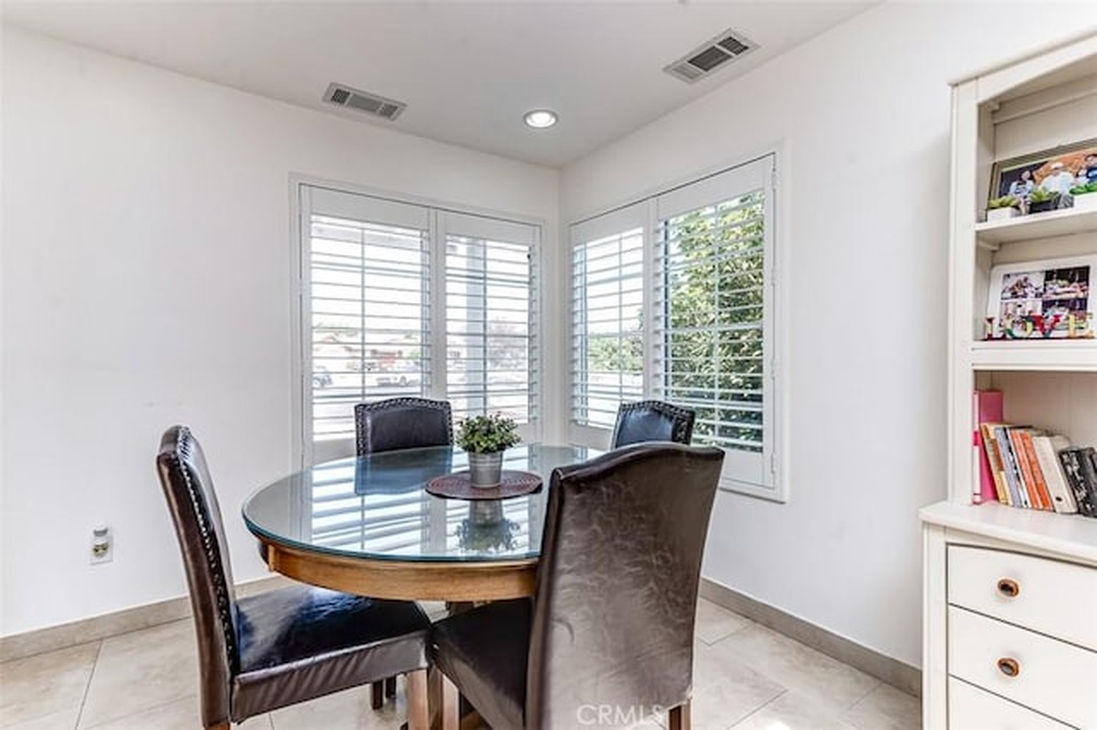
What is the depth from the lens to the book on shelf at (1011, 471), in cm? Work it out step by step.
Edge pixels: (1007, 425), (1019, 506)
Physical size across the line of sight ≈ 24.7 cm
Size in pixels = √((1019 − 1007)² + (506 − 425)²) = 82 px
Focal length ≈ 540 px
Depth = focal length × physical size / size in pixels = 540 × 24.7 / 82 = 162.7 cm
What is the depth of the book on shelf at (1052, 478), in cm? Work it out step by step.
Edge pixels: (1050, 434), (1060, 513)
Physical size across the line of sight ≈ 22.9 cm
Size in pixels = √((1060 − 1050)² + (513 − 434)²) = 80 px
Depth = focal length × physical size / size in pixels = 540 × 22.9 / 80 = 154.6 cm
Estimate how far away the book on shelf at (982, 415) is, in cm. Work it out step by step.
Edge pixels: (988, 388), (986, 501)
Physical size across the line of sight ≈ 34.7 cm
Size in pixels = √((988 − 986)² + (501 − 388)²) = 113 px
Depth = focal length × physical size / size in pixels = 540 × 34.7 / 113 = 165.8 cm
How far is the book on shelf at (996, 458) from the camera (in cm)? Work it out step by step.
Edge pixels: (992, 422), (1000, 502)
Physical size across the line of sight ≈ 24.5 cm
Size in pixels = √((1000 − 992)² + (502 − 422)²) = 80 px
Depth = focal length × physical size / size in pixels = 540 × 24.5 / 80 = 165.4 cm
